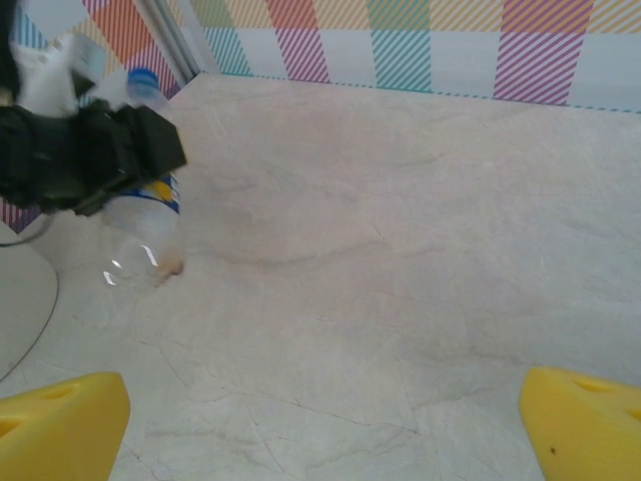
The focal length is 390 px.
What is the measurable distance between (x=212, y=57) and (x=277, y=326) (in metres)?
0.607

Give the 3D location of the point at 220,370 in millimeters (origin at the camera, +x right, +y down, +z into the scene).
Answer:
(-89, 121, 369)

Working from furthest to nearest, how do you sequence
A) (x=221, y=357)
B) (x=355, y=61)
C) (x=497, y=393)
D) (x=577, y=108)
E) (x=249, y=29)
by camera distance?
(x=249, y=29)
(x=355, y=61)
(x=577, y=108)
(x=221, y=357)
(x=497, y=393)

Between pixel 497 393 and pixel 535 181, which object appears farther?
pixel 535 181

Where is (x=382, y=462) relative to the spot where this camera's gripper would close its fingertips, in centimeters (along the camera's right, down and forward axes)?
(4.8, 12.9, 19.8)

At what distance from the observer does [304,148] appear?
0.548 m

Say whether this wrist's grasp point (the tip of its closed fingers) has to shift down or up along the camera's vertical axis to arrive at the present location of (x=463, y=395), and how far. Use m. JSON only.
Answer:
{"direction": "down", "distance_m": 0.085}

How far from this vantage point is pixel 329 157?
522mm

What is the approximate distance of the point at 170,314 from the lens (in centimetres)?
42.5

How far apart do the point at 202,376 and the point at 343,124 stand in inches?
14.95

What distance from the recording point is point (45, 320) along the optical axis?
464 mm

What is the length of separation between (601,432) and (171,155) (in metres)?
0.313

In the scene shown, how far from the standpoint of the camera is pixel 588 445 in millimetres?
71

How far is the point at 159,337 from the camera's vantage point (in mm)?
410

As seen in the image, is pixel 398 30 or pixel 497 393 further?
pixel 398 30

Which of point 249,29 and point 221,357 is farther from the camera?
point 249,29

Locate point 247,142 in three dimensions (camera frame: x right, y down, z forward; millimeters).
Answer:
(-102, -149, 591)

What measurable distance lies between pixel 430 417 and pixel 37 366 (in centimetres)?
41.0

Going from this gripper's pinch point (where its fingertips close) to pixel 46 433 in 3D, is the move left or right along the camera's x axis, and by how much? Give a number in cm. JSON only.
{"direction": "left", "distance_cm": 4.8}

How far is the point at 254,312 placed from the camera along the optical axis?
1.314ft

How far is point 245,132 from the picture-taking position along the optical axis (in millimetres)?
609

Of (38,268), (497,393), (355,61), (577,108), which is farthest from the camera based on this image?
(355,61)

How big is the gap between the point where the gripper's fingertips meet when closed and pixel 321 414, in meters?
0.254

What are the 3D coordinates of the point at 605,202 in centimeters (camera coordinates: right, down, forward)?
(28.2, -3.8, 37.9)

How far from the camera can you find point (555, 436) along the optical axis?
0.080 metres

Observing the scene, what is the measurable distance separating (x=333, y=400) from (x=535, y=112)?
16.40 inches

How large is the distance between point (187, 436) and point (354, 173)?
0.335 m
